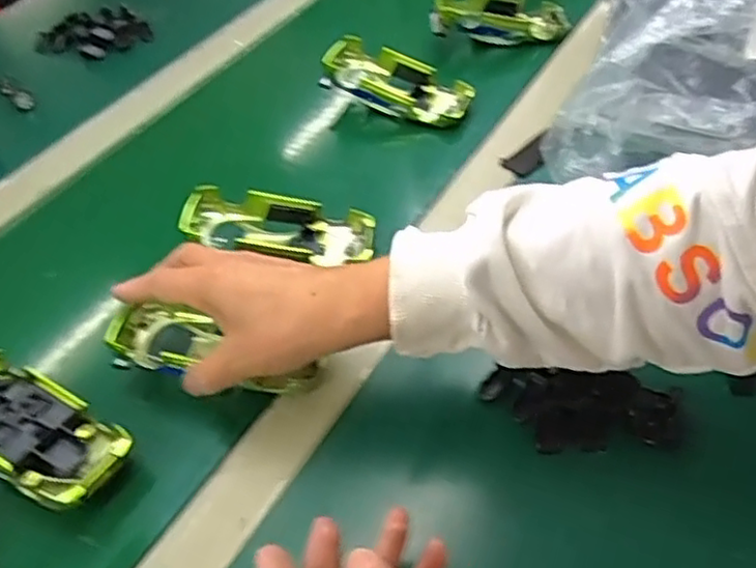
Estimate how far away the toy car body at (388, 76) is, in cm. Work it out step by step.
Endpoints: (325, 52), (467, 115)
True size ≈ 14.2 cm
Apparent size = √((467 − 325)² + (115 − 52)²) = 155 px
Focal length ≈ 690 px
Depth = focal length × true size ÷ apparent size = 690 × 14.2 ÷ 155 = 63.2 cm
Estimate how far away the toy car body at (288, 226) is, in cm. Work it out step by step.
Endpoints: (181, 210), (375, 243)
True size ≈ 14.4 cm
Apparent size = √((375 − 181)² + (243 − 210)²) = 197 px
Depth = focal length × true size ÷ apparent size = 690 × 14.4 ÷ 197 = 50.4 cm
